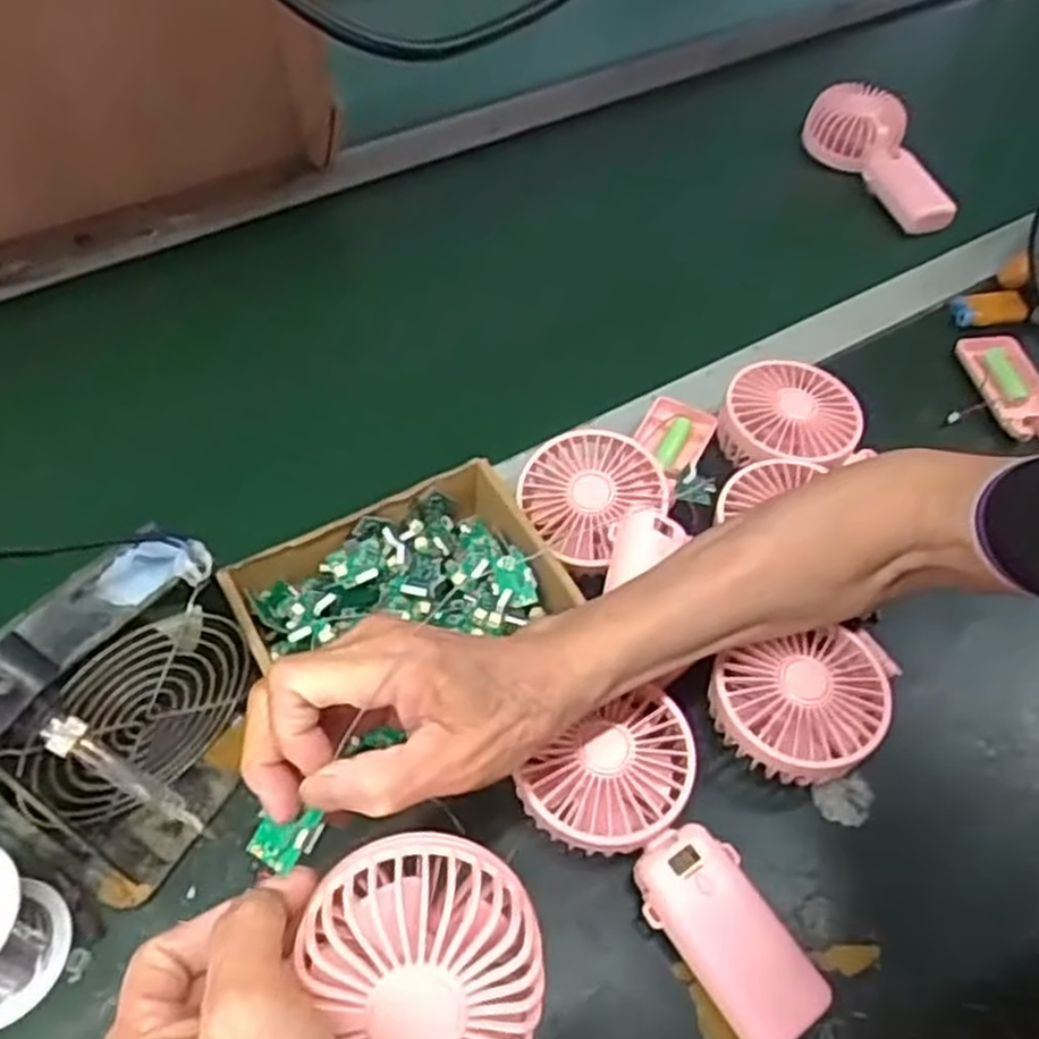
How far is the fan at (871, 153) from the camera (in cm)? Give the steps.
Edges: (815, 99), (956, 213)
True span ≈ 16.4 cm
Apparent span = √((956 − 815)² + (213 − 99)²) = 181 px
Focal length ≈ 870 px
Depth = focal length × true span ÷ apparent span = 870 × 16.4 ÷ 181 = 78.8 cm
